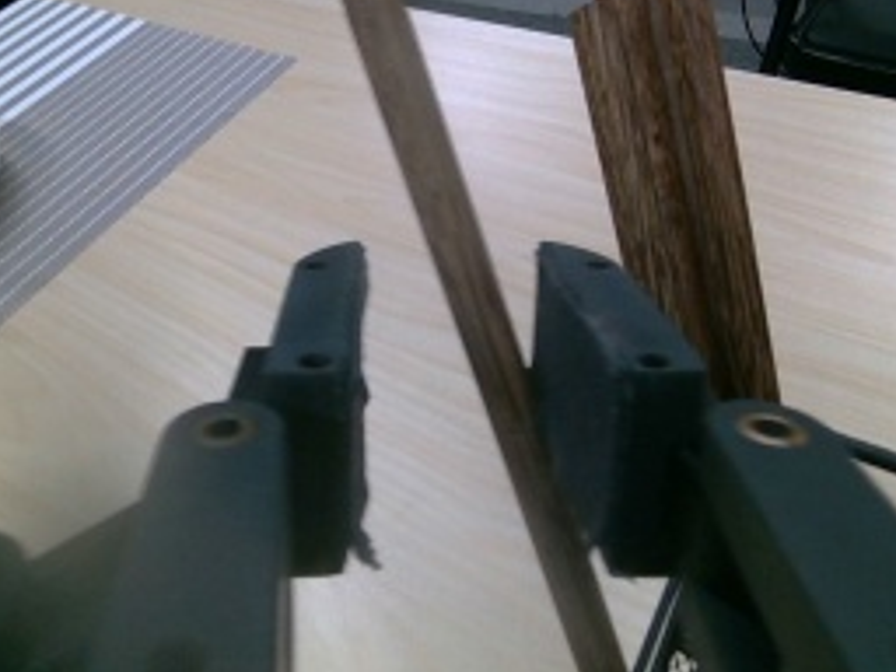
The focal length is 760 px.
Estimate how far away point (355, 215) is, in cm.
39.0
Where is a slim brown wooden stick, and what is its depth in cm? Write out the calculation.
Location: (645, 29)
Edges: (610, 198), (741, 175)
Span in the image = √((741 − 610)² + (198 − 175)²) = 133 px
Physical span ≈ 2.1 cm
Distance from the camera = focal length × physical span ÷ span in the image = 760 × 2.1 ÷ 133 = 12.0 cm
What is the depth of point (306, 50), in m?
0.508
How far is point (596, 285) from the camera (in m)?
0.092
